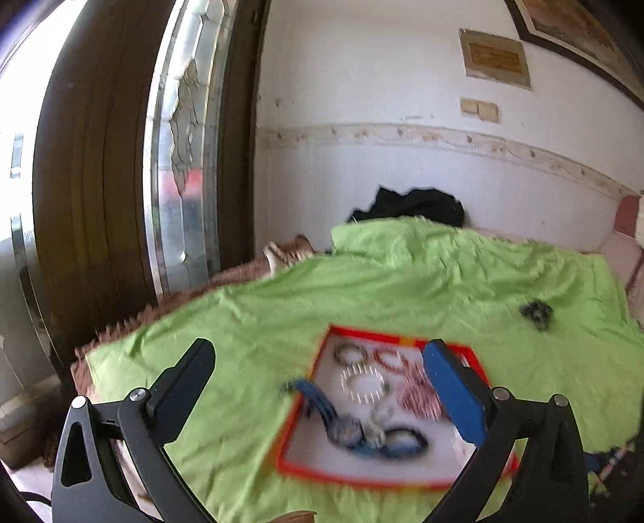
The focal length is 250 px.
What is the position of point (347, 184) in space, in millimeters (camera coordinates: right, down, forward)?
(118, -374, 1049)

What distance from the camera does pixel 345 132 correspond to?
986 mm

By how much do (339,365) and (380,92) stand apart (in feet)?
3.535

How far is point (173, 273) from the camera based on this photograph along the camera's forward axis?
0.860 meters

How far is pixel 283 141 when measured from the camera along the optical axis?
3.665 feet

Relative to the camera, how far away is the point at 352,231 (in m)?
0.806

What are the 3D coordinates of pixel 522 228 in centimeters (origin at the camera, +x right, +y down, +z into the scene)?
(83.7, -16.6, 76.2)

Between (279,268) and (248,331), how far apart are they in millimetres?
303

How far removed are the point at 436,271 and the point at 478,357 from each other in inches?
12.39

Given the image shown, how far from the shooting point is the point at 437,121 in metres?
0.804

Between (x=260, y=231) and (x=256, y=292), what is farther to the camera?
(x=260, y=231)

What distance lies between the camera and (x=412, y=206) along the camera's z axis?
0.800 m

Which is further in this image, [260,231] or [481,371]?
[260,231]

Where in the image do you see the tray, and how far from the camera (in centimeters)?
(290, 443), 21.7 centimeters

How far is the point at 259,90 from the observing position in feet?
3.340

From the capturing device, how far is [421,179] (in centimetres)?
90.5

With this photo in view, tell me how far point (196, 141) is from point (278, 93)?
55.0cm

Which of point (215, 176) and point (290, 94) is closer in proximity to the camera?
point (215, 176)
